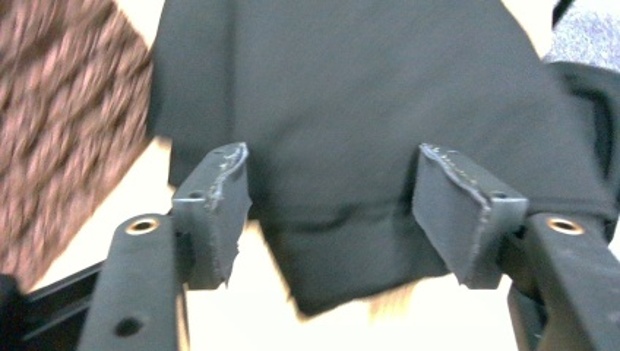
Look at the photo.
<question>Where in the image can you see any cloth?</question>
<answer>column 366, row 146</answer>
